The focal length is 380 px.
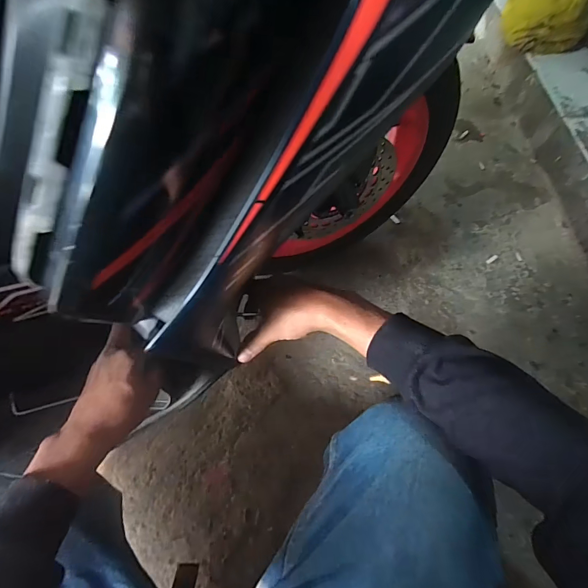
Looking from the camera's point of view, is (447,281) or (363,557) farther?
(447,281)

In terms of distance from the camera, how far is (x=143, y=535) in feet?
2.01

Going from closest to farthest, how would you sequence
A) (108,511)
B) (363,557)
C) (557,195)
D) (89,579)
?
1. (363,557)
2. (89,579)
3. (108,511)
4. (557,195)

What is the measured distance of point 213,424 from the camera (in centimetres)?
69.7

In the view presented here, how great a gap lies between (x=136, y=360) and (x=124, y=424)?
0.06m

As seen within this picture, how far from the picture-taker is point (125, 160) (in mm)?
143

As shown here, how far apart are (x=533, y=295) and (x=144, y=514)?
2.758 ft

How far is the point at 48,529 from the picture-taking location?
1.012ft

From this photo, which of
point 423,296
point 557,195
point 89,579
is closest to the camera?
point 89,579

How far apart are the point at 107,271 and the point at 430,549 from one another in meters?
0.31

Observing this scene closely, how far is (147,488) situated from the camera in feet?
2.12

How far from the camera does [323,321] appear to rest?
36.5 centimetres

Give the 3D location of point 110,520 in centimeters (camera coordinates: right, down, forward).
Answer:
(-22.1, 27.3, 48.3)

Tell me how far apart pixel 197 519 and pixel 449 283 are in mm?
658

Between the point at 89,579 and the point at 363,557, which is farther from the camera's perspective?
the point at 89,579

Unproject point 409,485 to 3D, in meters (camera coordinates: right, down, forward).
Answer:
(0.095, 0.156, 0.318)

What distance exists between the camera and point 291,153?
0.19 m

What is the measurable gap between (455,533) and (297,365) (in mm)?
453

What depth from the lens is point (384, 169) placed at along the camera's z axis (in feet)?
2.03

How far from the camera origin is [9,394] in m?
0.44

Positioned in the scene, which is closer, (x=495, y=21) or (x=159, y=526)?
(x=159, y=526)

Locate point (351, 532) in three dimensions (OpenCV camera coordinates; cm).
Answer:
(4.8, 19.8, 32.8)

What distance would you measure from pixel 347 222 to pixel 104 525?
57.3 centimetres
